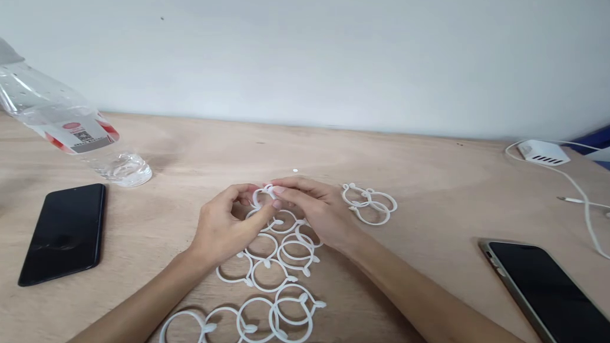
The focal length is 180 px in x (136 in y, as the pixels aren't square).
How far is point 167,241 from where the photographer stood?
19.9 cm

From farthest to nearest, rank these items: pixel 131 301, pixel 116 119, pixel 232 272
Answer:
pixel 116 119
pixel 232 272
pixel 131 301

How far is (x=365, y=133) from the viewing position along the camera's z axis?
48.0 centimetres

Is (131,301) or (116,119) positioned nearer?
(131,301)

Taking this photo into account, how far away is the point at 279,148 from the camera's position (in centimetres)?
38.1

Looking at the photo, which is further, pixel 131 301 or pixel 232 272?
pixel 232 272

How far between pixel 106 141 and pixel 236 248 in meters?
0.225

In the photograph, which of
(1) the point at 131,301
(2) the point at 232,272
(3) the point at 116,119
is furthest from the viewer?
(3) the point at 116,119

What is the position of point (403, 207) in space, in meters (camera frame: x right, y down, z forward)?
(0.151, 0.079, 0.343)

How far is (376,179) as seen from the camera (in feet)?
1.237

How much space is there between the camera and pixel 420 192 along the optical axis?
0.381 meters

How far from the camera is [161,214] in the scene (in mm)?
220

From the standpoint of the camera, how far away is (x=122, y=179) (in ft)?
0.761

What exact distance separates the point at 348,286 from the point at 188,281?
0.182m

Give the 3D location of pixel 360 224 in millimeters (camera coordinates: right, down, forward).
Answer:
(77, 105, 296)

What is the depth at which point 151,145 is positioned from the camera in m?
0.312

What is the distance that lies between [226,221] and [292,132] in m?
0.313

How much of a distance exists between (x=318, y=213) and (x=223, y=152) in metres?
0.254

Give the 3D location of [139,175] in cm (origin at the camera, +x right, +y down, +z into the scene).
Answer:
(-27.0, 0.7, 24.2)

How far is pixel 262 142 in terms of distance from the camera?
1.257 ft

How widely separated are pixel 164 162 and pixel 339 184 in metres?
0.326

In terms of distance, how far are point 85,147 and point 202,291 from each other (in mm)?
254
